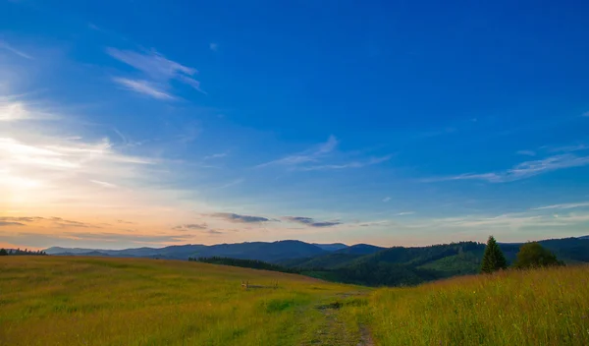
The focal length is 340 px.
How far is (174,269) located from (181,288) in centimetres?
2323

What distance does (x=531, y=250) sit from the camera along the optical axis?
137 ft

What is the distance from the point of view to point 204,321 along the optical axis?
15.3 m

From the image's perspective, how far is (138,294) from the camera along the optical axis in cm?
3028

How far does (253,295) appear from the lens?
28.8 m

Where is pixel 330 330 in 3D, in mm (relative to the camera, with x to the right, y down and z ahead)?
(1333, 5859, 12516)

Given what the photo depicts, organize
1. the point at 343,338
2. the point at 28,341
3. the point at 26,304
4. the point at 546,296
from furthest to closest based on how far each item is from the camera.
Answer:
the point at 26,304 > the point at 28,341 > the point at 343,338 > the point at 546,296

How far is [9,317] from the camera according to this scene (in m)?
20.8

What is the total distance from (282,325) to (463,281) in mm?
9116

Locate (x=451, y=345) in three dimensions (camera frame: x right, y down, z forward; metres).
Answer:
(3.25, 3.58, 6.99)

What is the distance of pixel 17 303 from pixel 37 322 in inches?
383

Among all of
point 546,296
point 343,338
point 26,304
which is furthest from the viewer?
point 26,304

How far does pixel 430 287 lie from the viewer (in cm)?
1784

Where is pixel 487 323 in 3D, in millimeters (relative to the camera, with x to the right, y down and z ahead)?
(4350, 3398, 7590)

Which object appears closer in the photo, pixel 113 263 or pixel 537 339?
pixel 537 339

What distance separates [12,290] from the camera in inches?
1208

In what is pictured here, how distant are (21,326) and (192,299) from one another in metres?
12.5

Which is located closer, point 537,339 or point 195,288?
point 537,339

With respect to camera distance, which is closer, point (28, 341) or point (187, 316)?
point (28, 341)

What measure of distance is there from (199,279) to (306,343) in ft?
125

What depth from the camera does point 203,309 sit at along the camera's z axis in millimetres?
19938

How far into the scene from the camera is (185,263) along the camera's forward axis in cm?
7169

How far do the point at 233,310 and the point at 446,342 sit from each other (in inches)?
563
